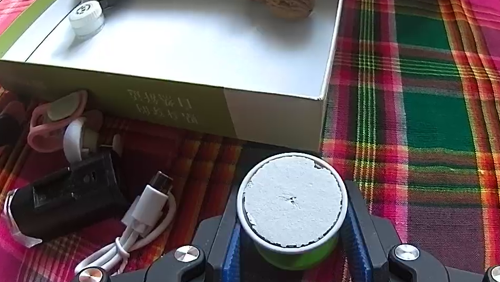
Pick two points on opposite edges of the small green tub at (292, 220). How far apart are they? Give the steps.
Real size ~ 3.3 cm
Edges: (238, 192), (341, 228)
Size in the image = sqrt((341 - 238)**2 + (228 - 192)**2) = 109 px
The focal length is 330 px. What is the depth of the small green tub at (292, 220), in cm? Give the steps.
Distance from the camera = focal length * real size / size in the image = 330 * 3.3 / 109 = 10.0 cm
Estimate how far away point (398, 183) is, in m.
0.132
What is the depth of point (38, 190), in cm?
10.8
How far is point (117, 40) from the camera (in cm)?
20.1
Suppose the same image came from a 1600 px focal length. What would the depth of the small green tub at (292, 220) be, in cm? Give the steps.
Distance from the camera = focal length * real size / size in the image = 1600 * 3.3 / 109 = 48.4 cm
